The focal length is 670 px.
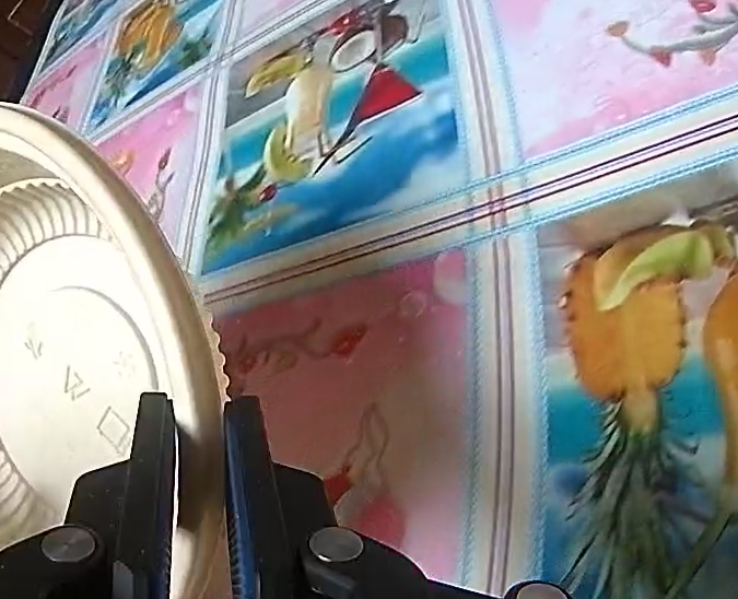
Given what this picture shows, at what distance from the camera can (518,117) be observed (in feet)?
0.695

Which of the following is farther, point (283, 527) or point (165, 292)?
point (165, 292)

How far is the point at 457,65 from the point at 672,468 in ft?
0.524

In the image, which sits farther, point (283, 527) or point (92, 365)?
point (92, 365)

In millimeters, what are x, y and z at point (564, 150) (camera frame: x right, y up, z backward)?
(61, 44, -197)

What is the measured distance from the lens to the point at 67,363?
162mm

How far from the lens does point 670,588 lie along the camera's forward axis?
130 mm

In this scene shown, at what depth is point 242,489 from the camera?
3.61 inches

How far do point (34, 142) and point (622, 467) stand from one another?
0.150 meters

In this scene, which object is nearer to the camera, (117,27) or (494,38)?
(494,38)

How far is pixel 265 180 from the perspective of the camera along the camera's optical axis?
275 mm

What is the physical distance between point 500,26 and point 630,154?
0.080 meters

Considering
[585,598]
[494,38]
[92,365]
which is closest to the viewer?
[585,598]

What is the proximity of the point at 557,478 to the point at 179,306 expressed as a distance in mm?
101

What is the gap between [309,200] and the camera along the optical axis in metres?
0.254

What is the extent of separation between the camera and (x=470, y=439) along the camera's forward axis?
0.177 metres

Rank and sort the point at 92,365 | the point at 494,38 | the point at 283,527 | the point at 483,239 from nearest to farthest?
1. the point at 283,527
2. the point at 92,365
3. the point at 483,239
4. the point at 494,38

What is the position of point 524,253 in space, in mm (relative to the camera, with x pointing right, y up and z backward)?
(45, 13, -191)

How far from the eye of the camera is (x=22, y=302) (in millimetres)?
163

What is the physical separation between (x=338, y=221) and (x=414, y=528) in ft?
0.374

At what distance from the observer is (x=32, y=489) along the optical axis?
167mm

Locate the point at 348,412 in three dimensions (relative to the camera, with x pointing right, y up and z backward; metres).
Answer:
(-0.006, -0.034, -0.203)

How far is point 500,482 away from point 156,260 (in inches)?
4.08
